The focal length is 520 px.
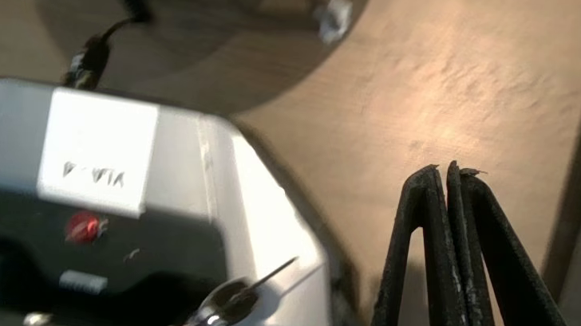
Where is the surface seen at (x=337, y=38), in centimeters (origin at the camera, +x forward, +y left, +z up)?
(68.4, -6.2, 16.0)

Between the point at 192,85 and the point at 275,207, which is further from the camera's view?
the point at 192,85

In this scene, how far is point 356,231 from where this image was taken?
0.65 meters

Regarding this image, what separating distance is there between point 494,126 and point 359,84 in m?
0.18

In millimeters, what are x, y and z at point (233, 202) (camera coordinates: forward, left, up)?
(490, 50, -37)

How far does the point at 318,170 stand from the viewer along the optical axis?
0.66 m

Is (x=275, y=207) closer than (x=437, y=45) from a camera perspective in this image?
Yes

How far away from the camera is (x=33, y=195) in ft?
1.75

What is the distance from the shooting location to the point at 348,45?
0.68 metres

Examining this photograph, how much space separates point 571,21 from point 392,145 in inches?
10.49

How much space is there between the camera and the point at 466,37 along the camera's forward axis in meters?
0.64

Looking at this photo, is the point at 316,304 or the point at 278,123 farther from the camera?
the point at 278,123

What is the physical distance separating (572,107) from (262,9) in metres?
0.41

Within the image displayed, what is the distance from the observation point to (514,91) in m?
0.61

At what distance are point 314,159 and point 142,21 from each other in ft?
1.01

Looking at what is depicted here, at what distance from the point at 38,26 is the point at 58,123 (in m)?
0.27

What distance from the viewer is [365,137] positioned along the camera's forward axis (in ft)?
2.14

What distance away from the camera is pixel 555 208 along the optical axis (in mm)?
582

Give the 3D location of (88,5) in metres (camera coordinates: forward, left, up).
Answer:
(0.747, 0.258, 0.203)

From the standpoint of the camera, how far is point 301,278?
0.47 meters

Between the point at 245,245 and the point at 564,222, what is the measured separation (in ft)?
1.25
